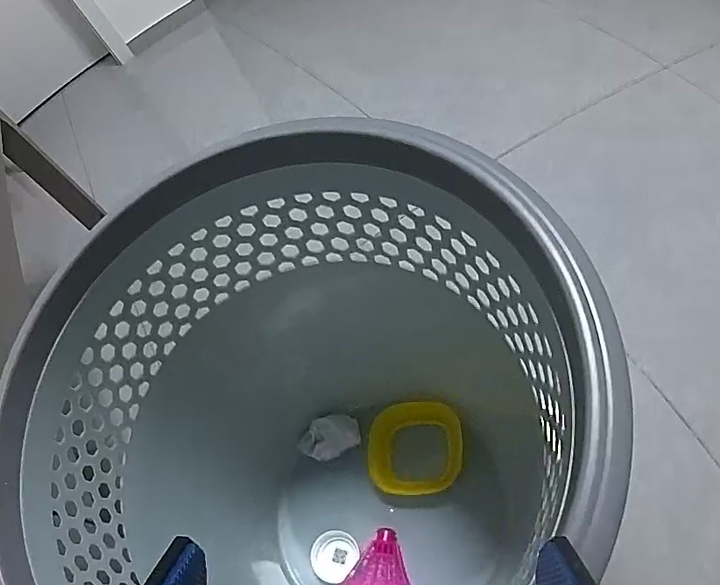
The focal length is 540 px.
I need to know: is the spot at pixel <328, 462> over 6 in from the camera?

yes

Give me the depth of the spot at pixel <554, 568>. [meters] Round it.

0.09 m

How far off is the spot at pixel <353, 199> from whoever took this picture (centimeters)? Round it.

25 cm

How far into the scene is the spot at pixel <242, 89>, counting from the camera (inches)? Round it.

63 in

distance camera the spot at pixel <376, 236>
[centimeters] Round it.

27 cm

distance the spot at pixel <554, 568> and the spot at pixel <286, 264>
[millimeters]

228 mm

